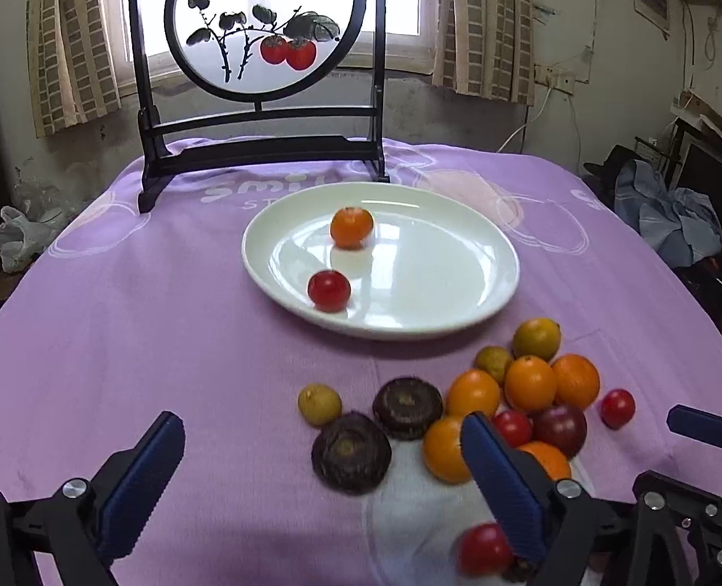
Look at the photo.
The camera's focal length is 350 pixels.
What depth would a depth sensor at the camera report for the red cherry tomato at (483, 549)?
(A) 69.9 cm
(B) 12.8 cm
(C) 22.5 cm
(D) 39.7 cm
B
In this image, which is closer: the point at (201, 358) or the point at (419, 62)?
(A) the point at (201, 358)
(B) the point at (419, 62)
A
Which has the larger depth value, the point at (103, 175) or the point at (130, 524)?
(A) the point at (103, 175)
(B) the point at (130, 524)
A
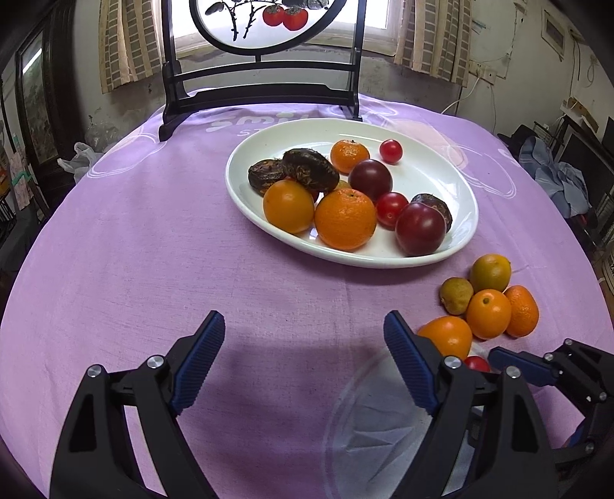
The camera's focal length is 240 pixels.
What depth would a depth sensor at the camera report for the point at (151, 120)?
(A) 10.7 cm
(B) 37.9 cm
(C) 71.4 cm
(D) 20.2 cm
B
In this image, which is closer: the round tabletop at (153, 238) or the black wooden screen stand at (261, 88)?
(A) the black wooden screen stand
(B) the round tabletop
B
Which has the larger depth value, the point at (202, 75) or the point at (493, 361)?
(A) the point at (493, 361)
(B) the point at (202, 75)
B
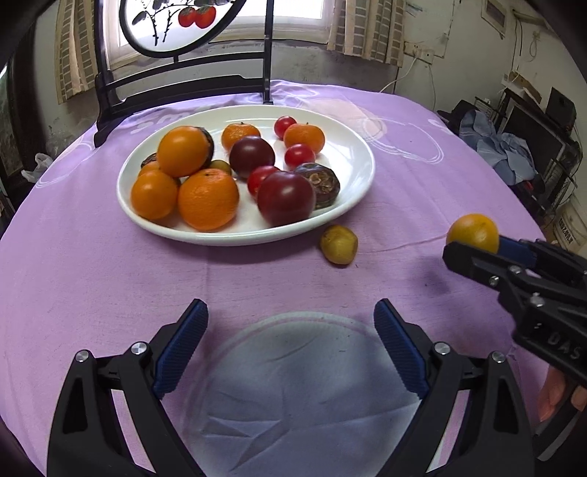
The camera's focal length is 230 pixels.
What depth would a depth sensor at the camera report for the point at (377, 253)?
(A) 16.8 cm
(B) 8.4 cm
A
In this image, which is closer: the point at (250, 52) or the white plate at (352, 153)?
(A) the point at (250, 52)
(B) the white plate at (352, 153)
B
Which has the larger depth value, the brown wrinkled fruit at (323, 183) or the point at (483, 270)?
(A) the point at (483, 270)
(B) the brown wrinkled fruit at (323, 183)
B
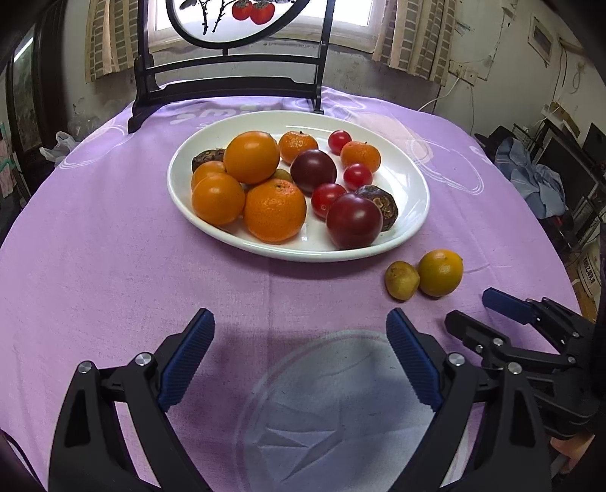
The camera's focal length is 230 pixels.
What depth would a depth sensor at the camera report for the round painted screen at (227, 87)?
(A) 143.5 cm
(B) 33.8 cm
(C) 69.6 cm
B
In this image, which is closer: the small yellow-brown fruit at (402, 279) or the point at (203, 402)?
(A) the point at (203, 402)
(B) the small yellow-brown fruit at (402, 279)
A
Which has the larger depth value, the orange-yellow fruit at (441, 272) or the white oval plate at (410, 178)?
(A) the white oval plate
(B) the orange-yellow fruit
A
